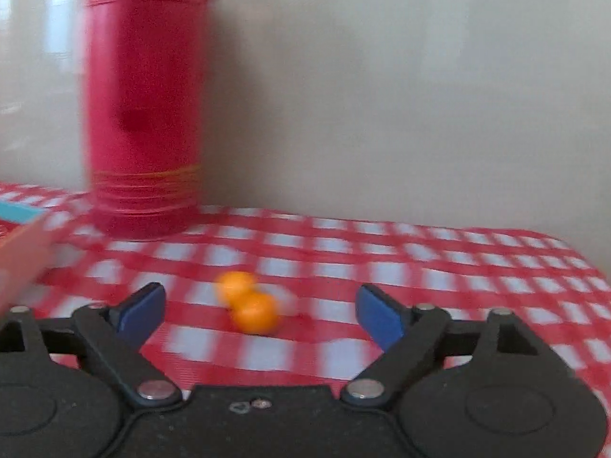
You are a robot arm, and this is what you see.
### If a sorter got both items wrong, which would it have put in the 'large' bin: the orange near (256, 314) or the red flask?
the orange

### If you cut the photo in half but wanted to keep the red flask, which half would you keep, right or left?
left

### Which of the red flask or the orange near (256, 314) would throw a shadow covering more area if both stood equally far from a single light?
the red flask

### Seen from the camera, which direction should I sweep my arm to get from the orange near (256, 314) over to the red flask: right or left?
left

